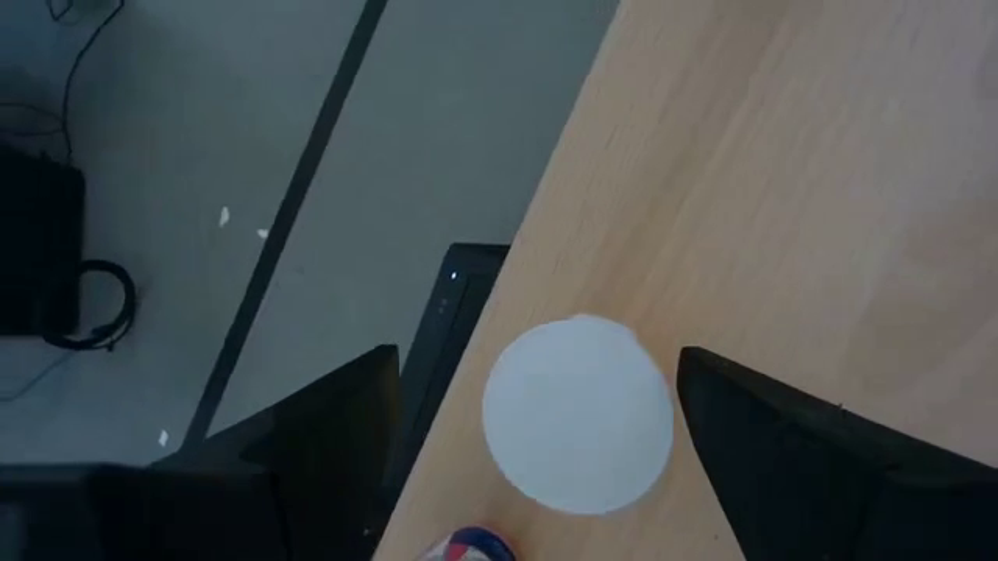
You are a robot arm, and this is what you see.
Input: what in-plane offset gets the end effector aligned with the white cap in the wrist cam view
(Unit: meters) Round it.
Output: right: 0.01 m; down: 0.01 m
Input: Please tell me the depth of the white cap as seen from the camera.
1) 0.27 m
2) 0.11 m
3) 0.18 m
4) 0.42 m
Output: 2
